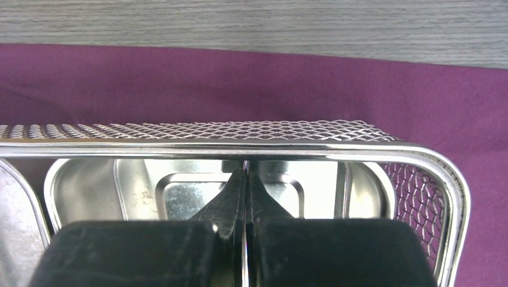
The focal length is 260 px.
- Along the viewing direction, how far away is the purple cloth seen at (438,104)?
- 14 cm.
- lateral delta fingertips to the purple cloth
- 11 cm to the right.
